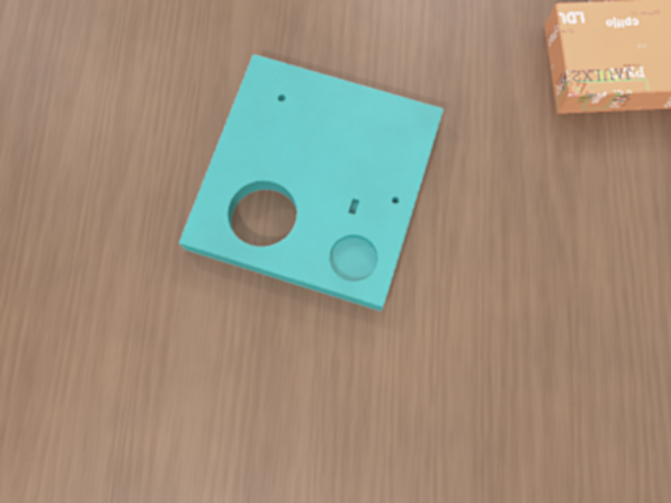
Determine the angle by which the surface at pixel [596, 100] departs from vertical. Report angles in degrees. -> 1
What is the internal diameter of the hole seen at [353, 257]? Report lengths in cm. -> 3
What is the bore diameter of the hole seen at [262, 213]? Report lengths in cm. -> 4
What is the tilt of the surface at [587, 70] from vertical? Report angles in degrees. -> 90
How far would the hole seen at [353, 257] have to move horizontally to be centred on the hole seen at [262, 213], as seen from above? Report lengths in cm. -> 6
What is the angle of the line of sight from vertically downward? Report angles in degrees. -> 15
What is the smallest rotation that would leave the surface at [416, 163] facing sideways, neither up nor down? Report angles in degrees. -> 90
